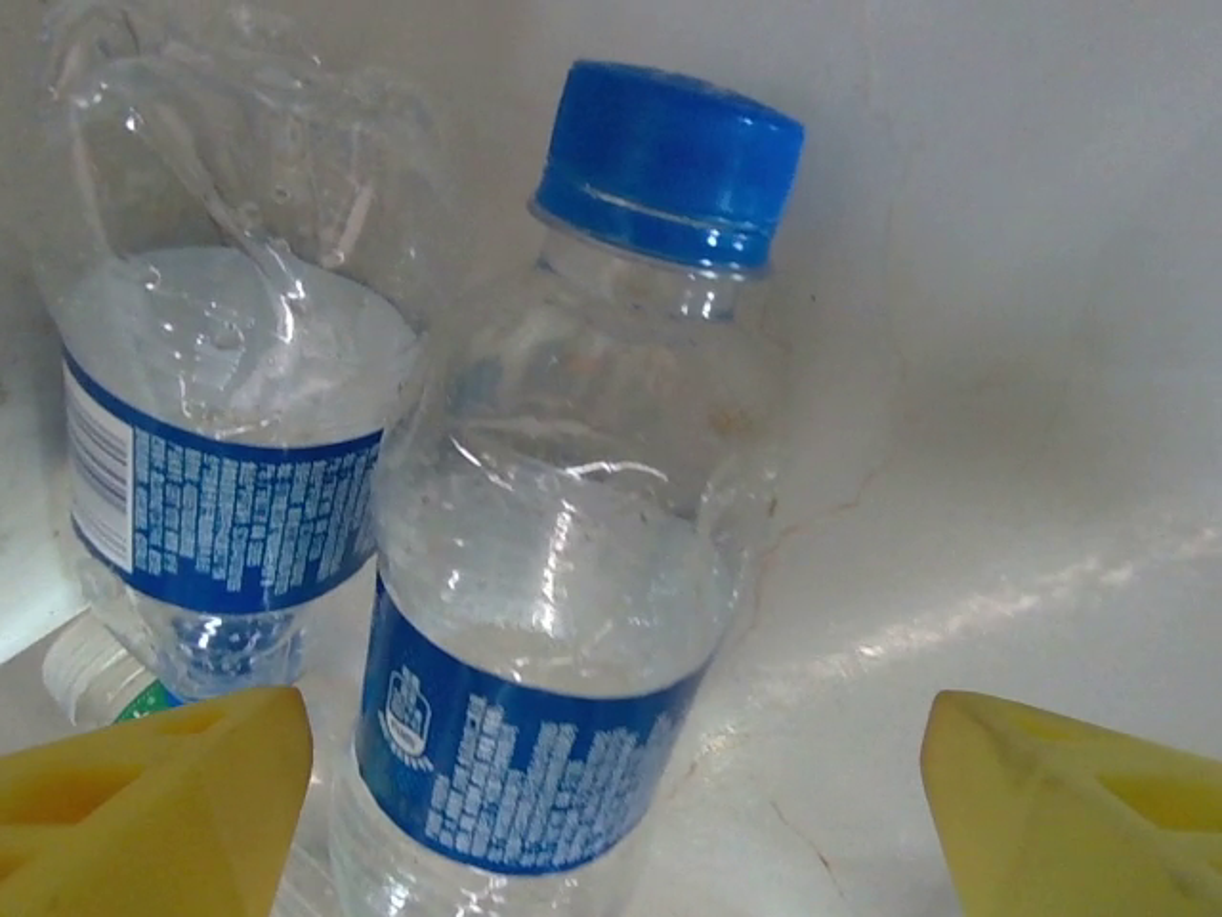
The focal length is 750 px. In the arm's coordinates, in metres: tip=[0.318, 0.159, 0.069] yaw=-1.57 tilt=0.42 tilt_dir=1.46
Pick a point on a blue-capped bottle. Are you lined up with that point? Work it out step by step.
Blue-capped bottle: at (556, 633)
Going straight down, the gripper lands at: (630, 707)
Offset right in the image ≈ -0.008 m
Offset up in the image ≈ 0.012 m
Image right, in the arm's axes = (cos(yaw), sin(yaw)) = (cos(-1.57), sin(-1.57)) = (0.001, -1.000)
Image up, in the arm's axes = (-sin(yaw), cos(yaw)) = (1.000, 0.001)
Move = offset right × image right + offset up × image up = -0.008 × (0.001, -1.000) + 0.012 × (1.000, 0.001) = (0.012, 0.008) m
New position = tip + move = (0.318, 0.159) + (0.012, 0.008) = (0.330, 0.167) m
Length of the move = √(0.012² + 0.008²) = 0.014 m
Lined up (within 0.02 m)? 0.014 < 0.02, so yes
